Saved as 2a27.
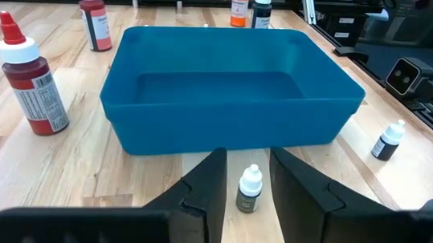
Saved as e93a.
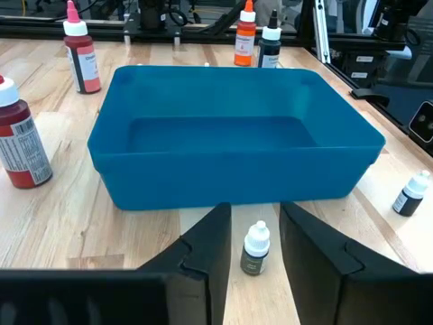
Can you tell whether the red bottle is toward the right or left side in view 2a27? Left.
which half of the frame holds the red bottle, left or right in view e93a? Left.
